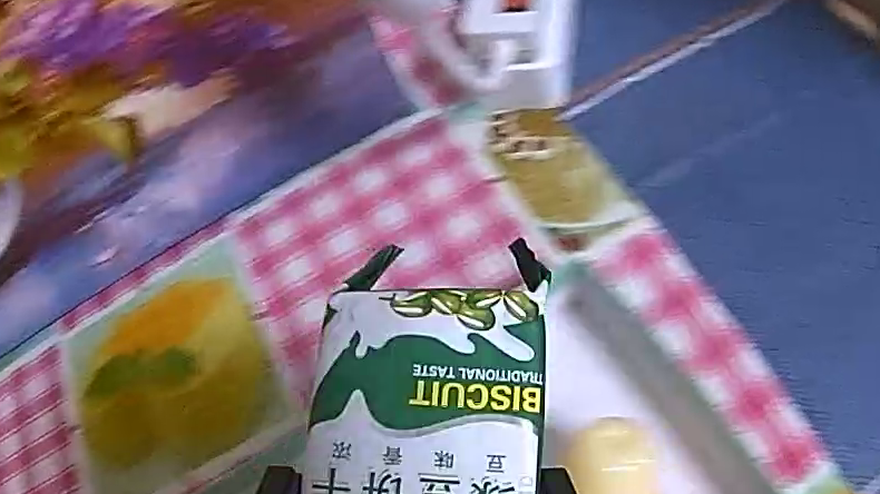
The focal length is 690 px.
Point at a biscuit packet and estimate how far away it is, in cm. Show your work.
Position in the image: (423, 446)
Endpoints: (309, 427), (540, 443)
Apparent span = sqrt((540 - 309)^2 + (443 - 427)^2) = 232 px
Real span ≈ 3.9 cm
Distance = focal length * real span / apparent span = 690 * 3.9 / 232 = 11.6 cm
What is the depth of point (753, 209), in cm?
26.8
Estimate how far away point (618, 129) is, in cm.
30.8
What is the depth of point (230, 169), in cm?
34.0
